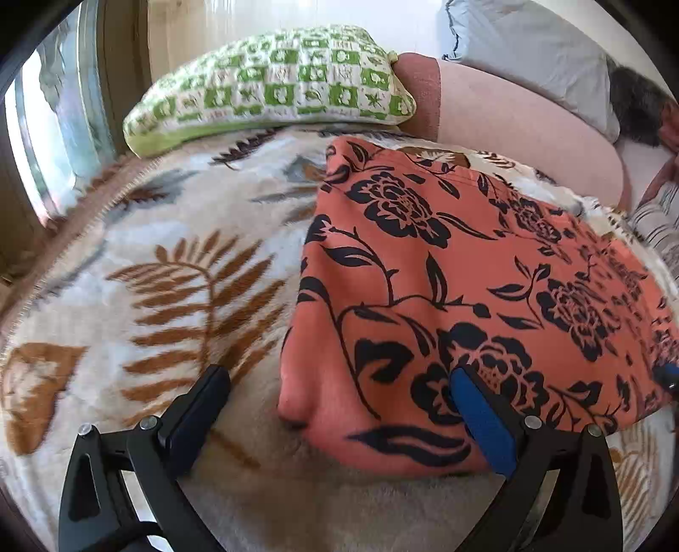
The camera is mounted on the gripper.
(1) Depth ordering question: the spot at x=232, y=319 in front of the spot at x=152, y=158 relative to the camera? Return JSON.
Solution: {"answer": true}
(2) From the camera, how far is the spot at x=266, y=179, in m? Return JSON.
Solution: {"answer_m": 0.249}
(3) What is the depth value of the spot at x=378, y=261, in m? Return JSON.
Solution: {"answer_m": 0.130}
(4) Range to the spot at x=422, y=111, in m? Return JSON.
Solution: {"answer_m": 0.416}
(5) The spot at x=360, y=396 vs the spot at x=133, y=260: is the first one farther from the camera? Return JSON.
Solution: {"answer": false}
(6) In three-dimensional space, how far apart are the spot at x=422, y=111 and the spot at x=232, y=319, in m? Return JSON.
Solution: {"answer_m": 0.529}
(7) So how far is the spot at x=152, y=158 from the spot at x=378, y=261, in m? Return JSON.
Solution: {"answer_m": 0.448}
